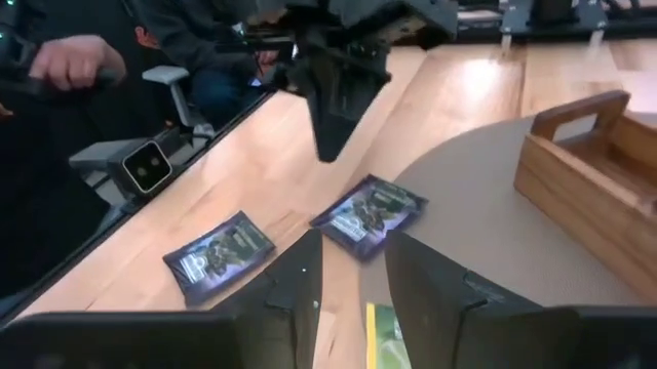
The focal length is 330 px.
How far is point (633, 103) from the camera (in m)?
0.33
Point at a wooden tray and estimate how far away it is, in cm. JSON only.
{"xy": [585, 174], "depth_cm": 19.2}
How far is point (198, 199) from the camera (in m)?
0.34
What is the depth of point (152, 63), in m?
1.44
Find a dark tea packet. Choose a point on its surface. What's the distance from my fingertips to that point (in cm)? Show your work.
Where the fingertips would meet: pixel (357, 243), depth ~ 10.9 cm
Dark tea packet: pixel (208, 264), depth ~ 25.8 cm
Forward = object depth - fingertip depth = 25.8 - 10.9 = 14.9 cm
Right of the fingertips ~ -10.1 cm
Down from the fingertips ~ 4.2 cm
Straight-line distance = sqrt(forward**2 + right**2 + down**2) = sqrt(14.9**2 + (-10.1)**2 + 4.2**2) = 18.5 cm
